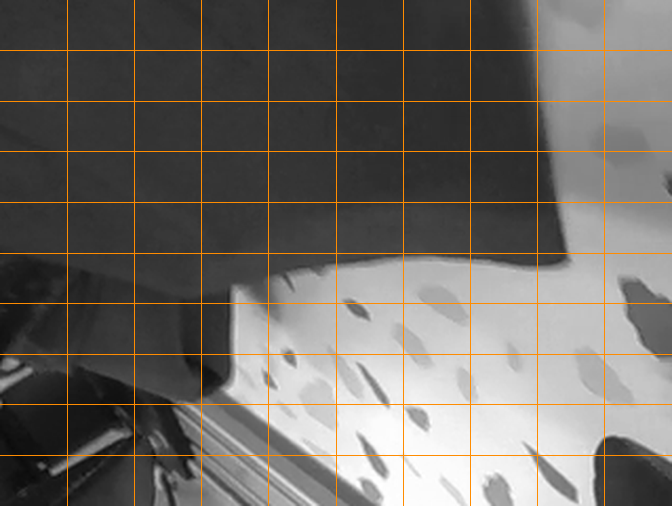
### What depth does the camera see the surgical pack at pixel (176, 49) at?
16.4 centimetres

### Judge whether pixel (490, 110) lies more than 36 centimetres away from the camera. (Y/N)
N

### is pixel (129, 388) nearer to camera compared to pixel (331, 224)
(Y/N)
N

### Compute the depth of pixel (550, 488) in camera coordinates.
20.8 centimetres

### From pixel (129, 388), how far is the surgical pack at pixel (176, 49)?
38.4 centimetres

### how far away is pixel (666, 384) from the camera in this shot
15.6 centimetres

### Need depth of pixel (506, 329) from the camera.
18.9 centimetres

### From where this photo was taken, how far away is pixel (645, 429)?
16.7 centimetres

